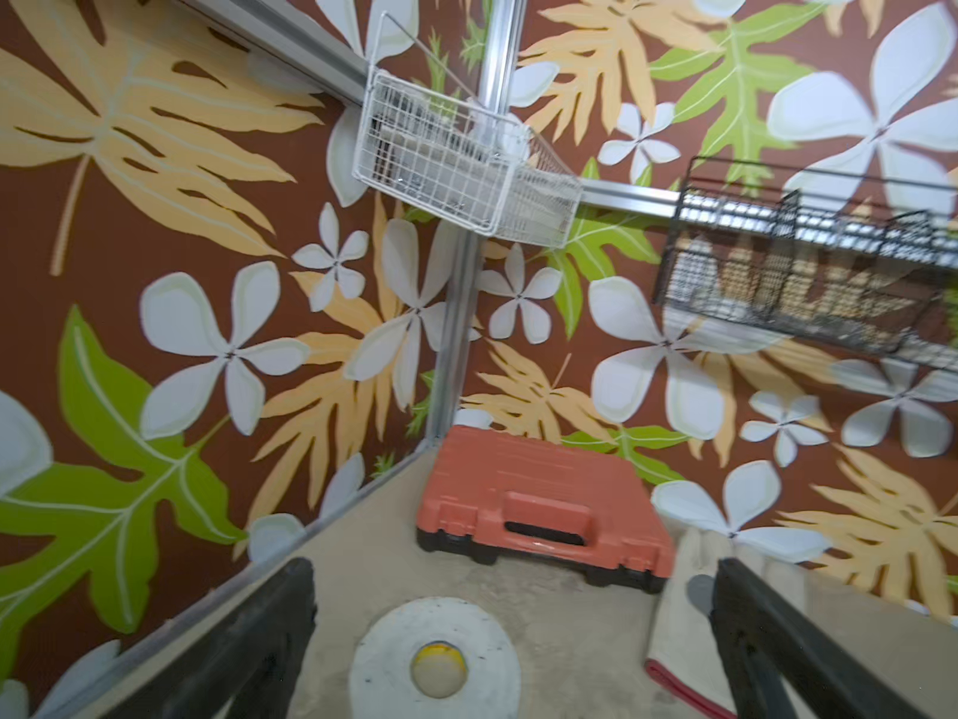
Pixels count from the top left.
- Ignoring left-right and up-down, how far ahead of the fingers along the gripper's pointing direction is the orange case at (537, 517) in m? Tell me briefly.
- Close to 0.243 meters.
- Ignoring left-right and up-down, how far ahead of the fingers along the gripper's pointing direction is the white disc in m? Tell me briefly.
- Close to 0.110 meters.
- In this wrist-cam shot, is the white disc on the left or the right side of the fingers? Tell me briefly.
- Looks like left.
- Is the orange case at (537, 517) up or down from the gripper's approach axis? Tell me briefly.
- Go down.
